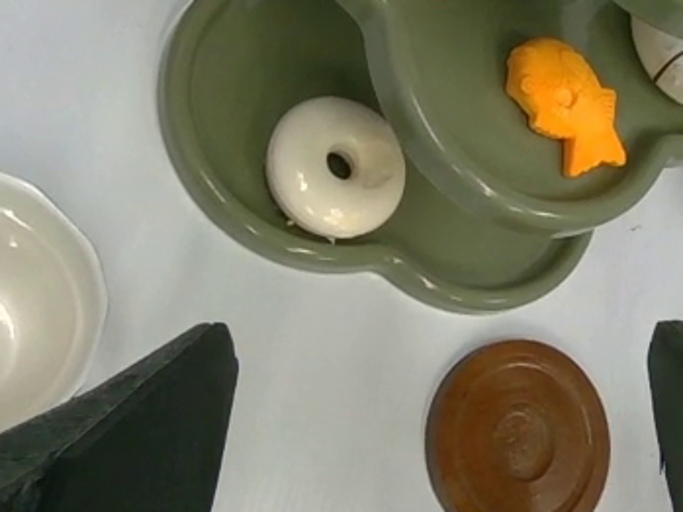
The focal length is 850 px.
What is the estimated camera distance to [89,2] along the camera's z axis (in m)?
0.408

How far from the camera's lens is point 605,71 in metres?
0.341

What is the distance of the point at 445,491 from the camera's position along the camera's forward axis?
41.8cm

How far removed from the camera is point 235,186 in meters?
0.406

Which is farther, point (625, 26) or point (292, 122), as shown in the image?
point (292, 122)

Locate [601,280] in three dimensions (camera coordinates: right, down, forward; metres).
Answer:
(0.155, 0.015, 0.489)

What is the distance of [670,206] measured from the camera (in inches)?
20.56

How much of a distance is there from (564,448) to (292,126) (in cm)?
22.1

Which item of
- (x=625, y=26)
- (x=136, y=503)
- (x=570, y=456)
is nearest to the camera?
(x=136, y=503)

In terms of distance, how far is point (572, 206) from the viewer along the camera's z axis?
1.026 ft

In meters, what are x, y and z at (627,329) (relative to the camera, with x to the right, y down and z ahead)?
(0.170, 0.044, 0.488)

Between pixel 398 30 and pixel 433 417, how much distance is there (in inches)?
8.15

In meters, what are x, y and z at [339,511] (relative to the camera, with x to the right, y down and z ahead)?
(0.000, 0.120, 0.404)

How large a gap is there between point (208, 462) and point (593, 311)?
38.4cm

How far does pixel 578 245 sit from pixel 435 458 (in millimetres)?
148

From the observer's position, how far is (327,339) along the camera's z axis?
1.376 feet

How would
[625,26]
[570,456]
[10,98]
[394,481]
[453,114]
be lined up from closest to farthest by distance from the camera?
[453,114]
[625,26]
[10,98]
[394,481]
[570,456]

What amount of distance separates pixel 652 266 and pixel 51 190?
1.120ft

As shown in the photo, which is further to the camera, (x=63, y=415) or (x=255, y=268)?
(x=255, y=268)

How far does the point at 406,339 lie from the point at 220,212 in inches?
4.48

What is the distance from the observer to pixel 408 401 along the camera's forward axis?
16.86 inches

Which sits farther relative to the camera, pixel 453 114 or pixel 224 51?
pixel 224 51

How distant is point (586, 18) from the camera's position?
1.119 feet
